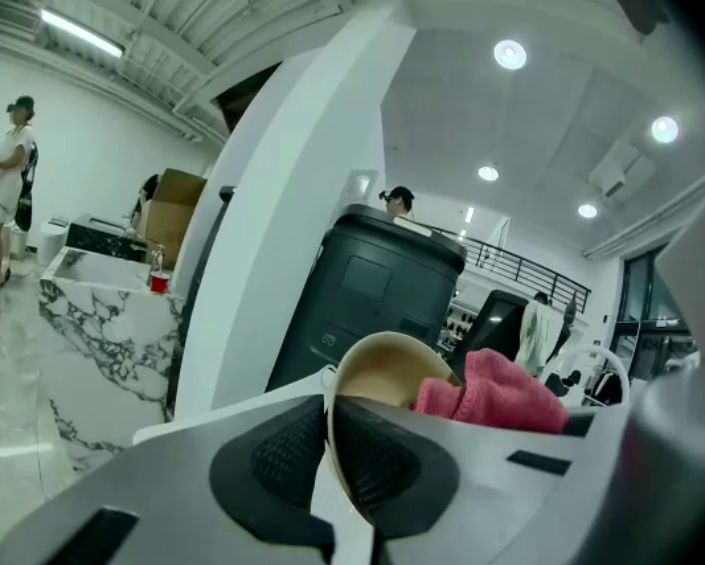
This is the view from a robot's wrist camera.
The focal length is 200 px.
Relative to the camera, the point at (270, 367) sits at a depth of 65 cm.
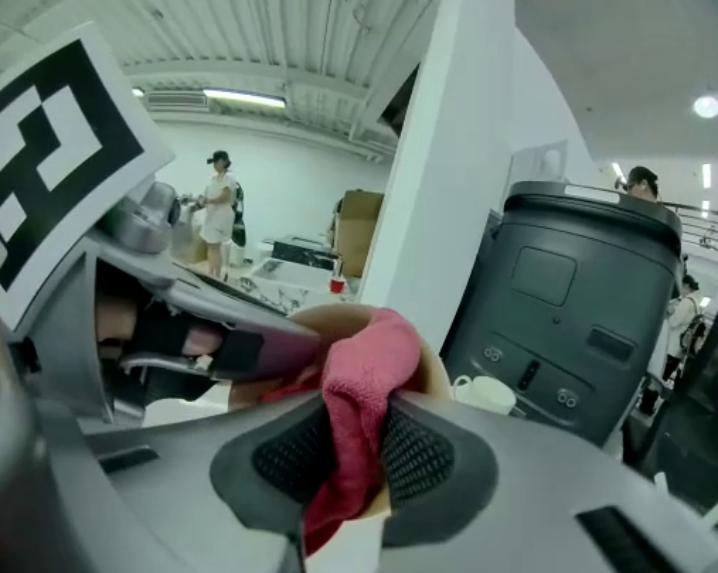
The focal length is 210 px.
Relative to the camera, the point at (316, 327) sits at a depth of 15 cm.
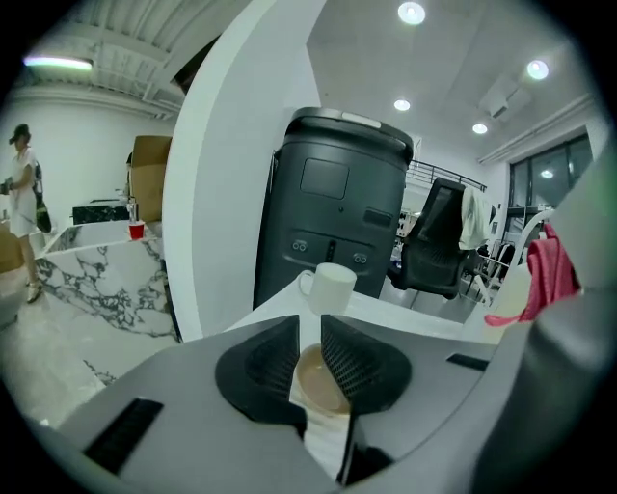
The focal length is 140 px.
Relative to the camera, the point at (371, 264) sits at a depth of 55 cm.
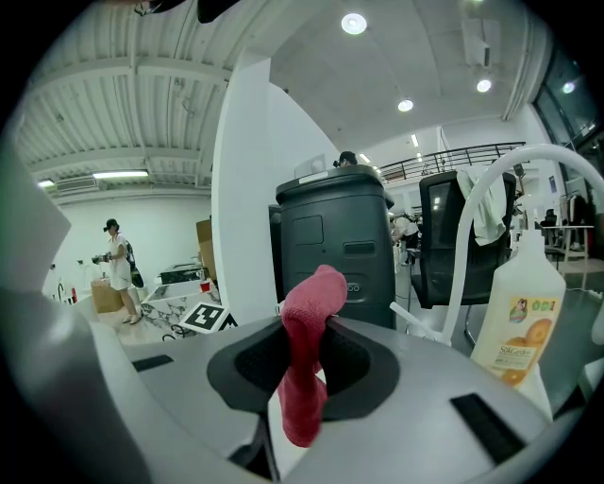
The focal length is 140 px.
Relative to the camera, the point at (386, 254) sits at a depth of 54 cm.
